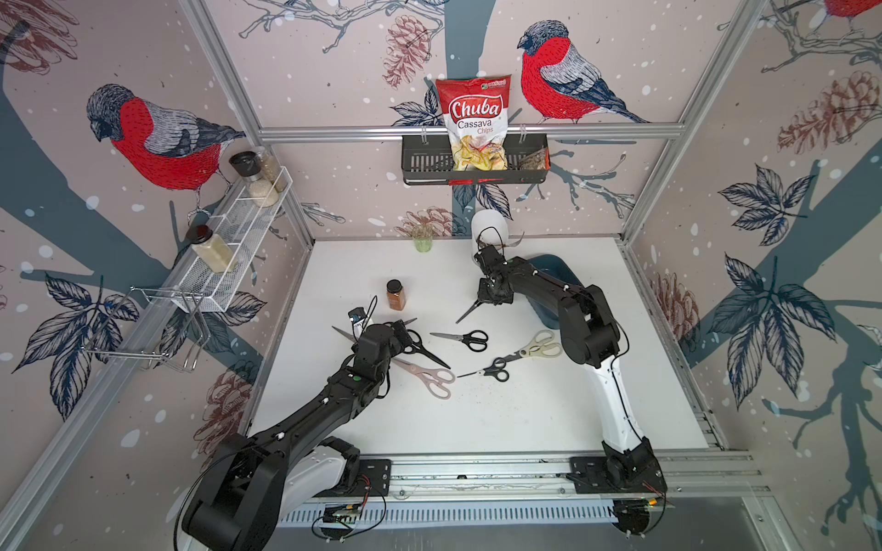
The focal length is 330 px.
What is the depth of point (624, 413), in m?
0.636
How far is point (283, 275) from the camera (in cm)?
113.4
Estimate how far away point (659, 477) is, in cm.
74.1
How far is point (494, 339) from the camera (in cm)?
96.6
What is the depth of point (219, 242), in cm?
69.9
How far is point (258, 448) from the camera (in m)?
0.444
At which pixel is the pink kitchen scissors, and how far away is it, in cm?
(435, 380), 89.4 cm
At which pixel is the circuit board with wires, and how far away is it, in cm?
(369, 512), 71.1 cm
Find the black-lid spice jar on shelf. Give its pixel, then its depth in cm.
(262, 193), 84.1 cm
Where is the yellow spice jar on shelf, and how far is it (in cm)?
(214, 251), 67.7 cm
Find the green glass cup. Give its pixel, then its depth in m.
(423, 240), 1.129 m
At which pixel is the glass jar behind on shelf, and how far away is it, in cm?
(279, 179), 88.2 cm
